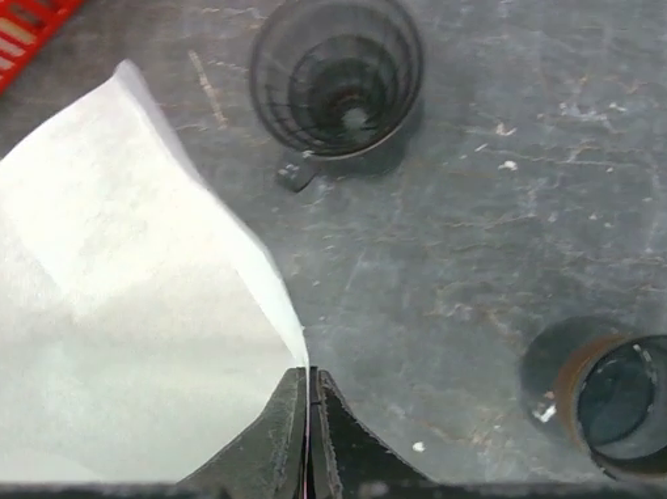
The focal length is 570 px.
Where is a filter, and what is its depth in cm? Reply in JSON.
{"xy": [338, 55], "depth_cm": 36.9}
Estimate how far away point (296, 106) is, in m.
0.370
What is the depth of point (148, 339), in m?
0.122
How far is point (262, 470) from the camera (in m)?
0.082
